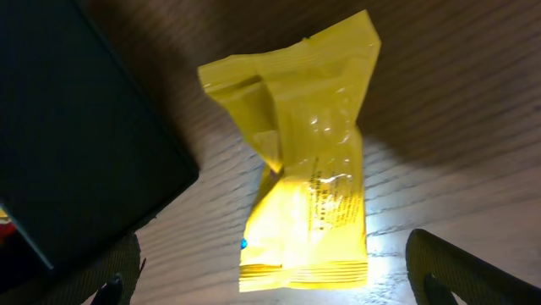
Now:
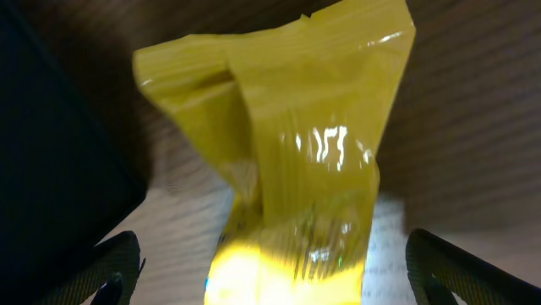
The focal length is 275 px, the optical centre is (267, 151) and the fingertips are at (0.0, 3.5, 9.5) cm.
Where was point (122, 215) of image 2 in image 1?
[178, 191]
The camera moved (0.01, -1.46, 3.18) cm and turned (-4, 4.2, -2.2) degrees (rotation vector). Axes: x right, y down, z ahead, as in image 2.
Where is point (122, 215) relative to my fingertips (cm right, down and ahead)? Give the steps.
In image 1: (178, 191)
Lens distortion: small
Corrected for the turn = (178, 191) rotated by (4, -4.2, 2.2) degrees = (155, 168)
Parallax in y = 168 - 215 = -47 px
Pixels from centre = 168 - 151 = 17 px
Depth = (focal length · move down - pixels from centre · move ahead) / parallax = (275 · (-1.46) - 17 · 3.18) / (-47) = (-401.5 - 54.06) / (-47) = -455.56 / (-47) = 9.7 cm
Right of the camera = (x - centre x) · depth / focal length = (122 - 267) · 9.7 / 275 = -5.1 cm
Down from the camera = (y - centre y) · depth / focal length = (215 - 151) · 9.7 / 275 = 2.3 cm
From the fingertips = (right, down, depth) - fingertips = (-5.1, 2.3, 9.7) - (0.0, 3.5, 9.5) = (-5.1, -1.2, 0.2) cm
Between the fingers? no
